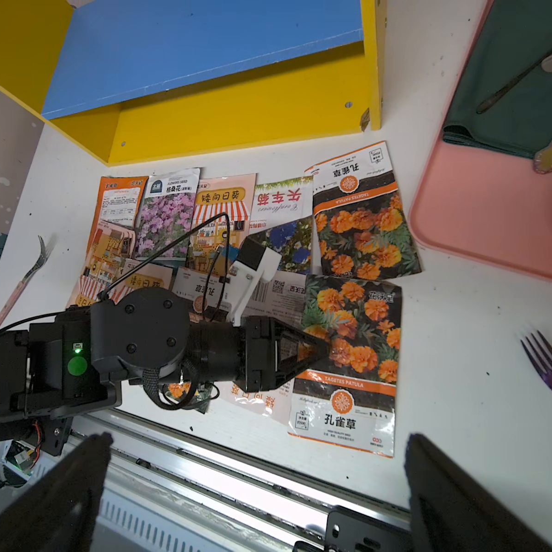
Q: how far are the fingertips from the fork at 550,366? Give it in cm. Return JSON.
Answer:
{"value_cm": 34.5}
